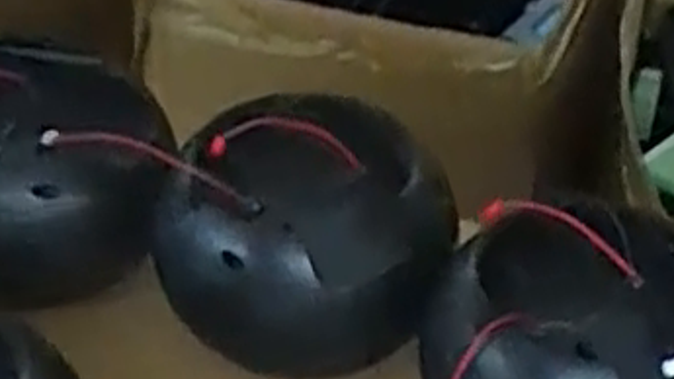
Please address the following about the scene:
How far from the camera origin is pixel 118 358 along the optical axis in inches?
22.74

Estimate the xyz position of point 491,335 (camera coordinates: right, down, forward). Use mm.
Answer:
(57, 54, 452)

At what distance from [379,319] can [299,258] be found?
0.050m

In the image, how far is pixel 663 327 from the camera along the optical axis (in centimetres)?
46.8

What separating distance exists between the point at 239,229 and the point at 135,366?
9.9 cm

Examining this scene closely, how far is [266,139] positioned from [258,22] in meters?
0.620

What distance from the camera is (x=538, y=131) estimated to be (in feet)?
3.670

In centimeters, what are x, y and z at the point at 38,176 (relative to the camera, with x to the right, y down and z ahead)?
(-12.8, -0.5, 55.6)

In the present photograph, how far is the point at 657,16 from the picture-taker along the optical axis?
4.323ft

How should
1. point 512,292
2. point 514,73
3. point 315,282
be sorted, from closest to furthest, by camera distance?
1. point 512,292
2. point 315,282
3. point 514,73

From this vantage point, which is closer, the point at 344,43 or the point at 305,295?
the point at 305,295

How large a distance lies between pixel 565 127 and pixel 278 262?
64.4 centimetres

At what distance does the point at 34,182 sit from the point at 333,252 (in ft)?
0.439

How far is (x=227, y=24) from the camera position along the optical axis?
3.918 ft

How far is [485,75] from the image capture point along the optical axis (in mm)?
1090

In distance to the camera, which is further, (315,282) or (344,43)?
(344,43)

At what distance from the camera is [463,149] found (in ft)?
3.838

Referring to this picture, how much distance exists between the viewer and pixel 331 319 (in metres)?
0.537

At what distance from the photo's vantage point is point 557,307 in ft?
1.562

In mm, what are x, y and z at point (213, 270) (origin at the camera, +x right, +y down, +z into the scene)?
(-51, 34, 522)

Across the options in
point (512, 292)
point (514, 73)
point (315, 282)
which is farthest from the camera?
point (514, 73)

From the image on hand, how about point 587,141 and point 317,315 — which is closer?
point 317,315

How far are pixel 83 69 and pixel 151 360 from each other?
0.145 meters
